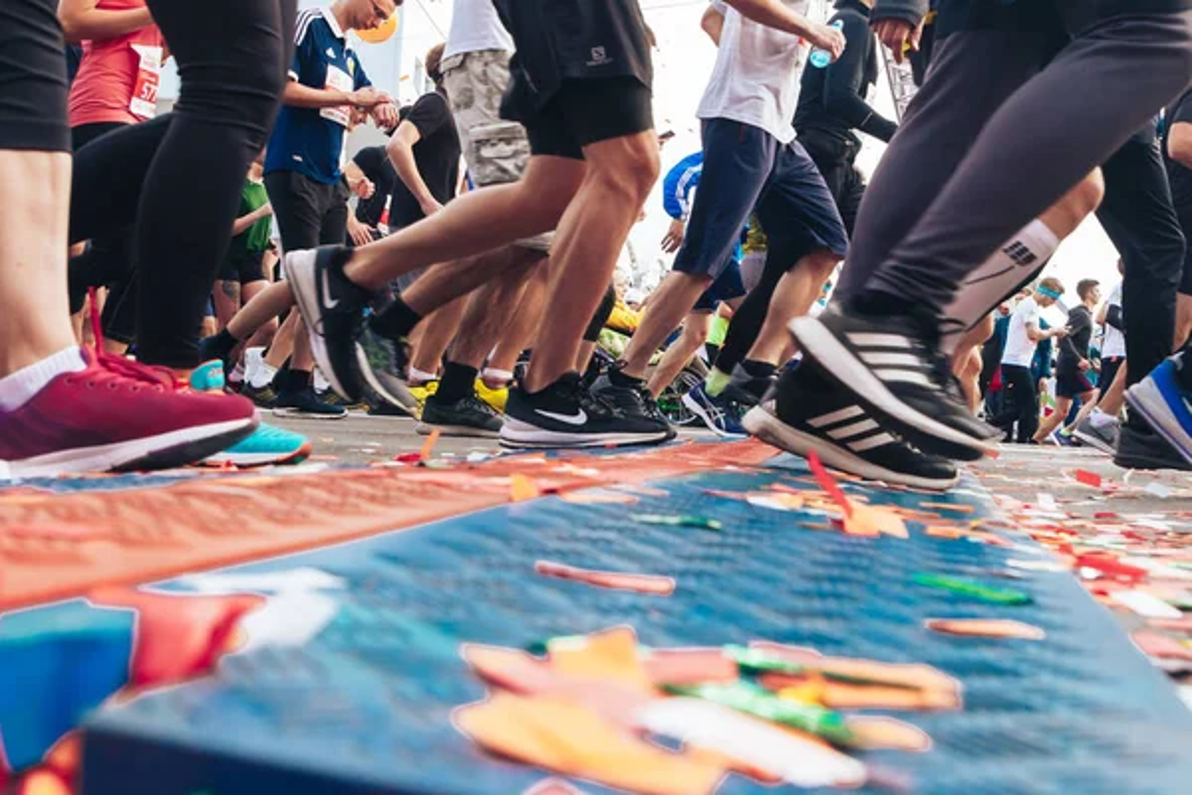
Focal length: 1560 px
| the nike shoe with swoosh located at (573, 420) rearward offset from the white sock located at (998, 279) (cm) | 50 |
| the spot at pixel (92, 118) depth (from camera) (cm) | 305 |
| camera-to-race bib located at (146, 82) distance (cm) | 312 |
| the teal sneaker located at (265, 448) → the race bib located at (146, 82) length (cm) | 131 |
